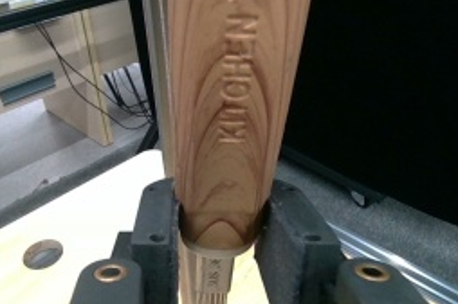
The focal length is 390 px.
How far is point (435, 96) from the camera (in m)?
0.959
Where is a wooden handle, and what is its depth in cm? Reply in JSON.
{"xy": [238, 13], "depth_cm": 7.1}
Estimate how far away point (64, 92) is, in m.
1.768
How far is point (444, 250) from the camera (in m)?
1.142
